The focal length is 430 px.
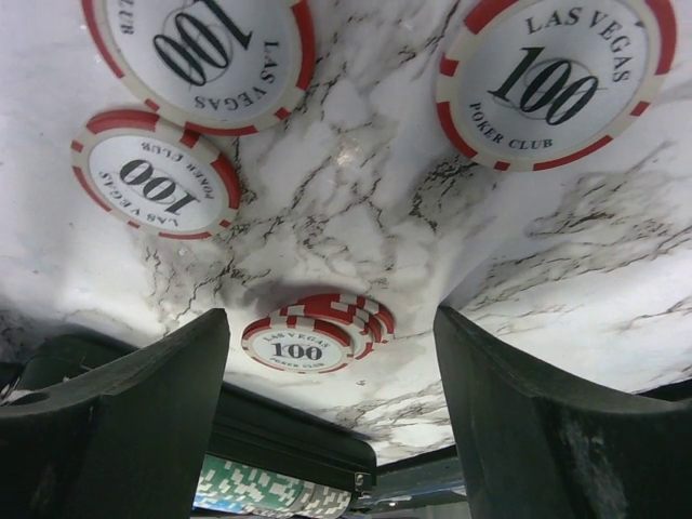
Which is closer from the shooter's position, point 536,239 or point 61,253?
point 536,239

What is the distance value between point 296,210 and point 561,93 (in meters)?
0.066

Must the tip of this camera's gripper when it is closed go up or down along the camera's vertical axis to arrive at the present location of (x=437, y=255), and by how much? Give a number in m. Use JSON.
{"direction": "up", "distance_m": 0.021}

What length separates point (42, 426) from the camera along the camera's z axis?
58 mm

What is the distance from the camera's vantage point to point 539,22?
70 millimetres

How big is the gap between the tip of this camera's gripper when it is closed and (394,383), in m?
0.073

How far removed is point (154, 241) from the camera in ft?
0.416

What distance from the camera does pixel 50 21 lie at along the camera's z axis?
0.076 metres

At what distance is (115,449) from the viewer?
0.076 meters

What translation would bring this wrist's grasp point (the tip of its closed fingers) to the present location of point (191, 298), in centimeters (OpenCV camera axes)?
(-5.0, -0.6, 0.3)

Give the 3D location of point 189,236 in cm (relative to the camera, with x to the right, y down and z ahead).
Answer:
(-4.5, -0.7, 11.9)

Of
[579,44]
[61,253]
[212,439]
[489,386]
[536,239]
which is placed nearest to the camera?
[579,44]

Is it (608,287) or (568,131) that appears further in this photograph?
(608,287)

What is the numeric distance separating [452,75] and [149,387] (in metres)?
0.087

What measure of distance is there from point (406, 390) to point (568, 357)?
0.077m

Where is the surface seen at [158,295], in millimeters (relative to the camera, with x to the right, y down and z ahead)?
(-69, 12, 152)

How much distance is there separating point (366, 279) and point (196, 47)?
0.266ft

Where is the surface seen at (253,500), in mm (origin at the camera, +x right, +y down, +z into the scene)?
(-52, 129, 227)

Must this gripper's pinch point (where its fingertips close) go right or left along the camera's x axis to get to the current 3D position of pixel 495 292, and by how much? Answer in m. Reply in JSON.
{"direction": "right", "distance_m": 0.053}

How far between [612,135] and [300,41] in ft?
0.212

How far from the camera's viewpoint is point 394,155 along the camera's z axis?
9.5cm

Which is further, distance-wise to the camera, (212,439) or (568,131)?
(212,439)

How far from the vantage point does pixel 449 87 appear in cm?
8.0

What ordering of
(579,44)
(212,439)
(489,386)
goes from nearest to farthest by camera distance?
(579,44) < (489,386) < (212,439)

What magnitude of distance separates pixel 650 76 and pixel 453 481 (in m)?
0.387

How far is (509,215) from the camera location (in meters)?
0.108

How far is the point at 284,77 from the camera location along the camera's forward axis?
8.0 centimetres
